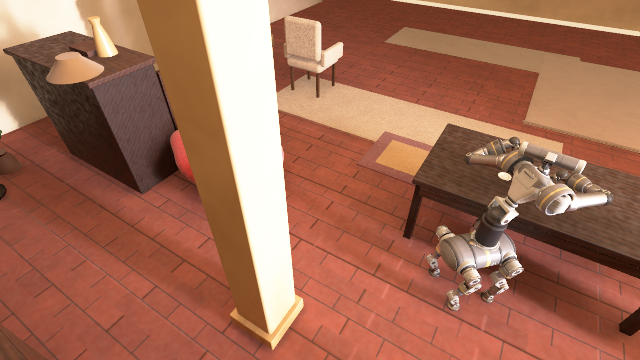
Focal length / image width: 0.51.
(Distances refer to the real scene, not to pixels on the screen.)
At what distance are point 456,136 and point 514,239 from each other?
1.123 metres

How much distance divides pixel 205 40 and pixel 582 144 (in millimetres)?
5016

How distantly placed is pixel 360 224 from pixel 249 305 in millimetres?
1439

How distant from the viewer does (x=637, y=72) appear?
6020 mm

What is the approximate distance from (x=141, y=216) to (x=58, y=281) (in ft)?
2.778

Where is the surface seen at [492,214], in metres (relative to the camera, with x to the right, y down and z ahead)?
(1.148, 0.230, 2.240)

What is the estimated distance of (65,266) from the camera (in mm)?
2957

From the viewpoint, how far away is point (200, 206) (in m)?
3.513

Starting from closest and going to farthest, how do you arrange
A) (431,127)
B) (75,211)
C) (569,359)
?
(569,359), (75,211), (431,127)

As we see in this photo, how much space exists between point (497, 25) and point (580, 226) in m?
7.469

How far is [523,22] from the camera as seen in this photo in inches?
326.09

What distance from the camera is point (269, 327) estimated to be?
2325mm

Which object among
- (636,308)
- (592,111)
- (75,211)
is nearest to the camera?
(636,308)

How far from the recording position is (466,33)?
25.123ft

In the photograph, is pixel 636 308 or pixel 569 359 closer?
pixel 569 359

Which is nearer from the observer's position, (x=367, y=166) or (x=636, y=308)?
(x=636, y=308)

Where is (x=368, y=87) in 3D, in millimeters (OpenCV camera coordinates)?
(807, -1538, 5596)

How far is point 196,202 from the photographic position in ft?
11.671

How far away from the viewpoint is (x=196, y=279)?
2861 millimetres

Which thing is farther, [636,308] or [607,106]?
[607,106]

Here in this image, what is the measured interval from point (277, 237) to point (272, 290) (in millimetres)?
427

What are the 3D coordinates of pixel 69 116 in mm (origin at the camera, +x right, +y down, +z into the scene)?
(-2589, -656, 3477)

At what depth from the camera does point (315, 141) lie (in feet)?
14.469
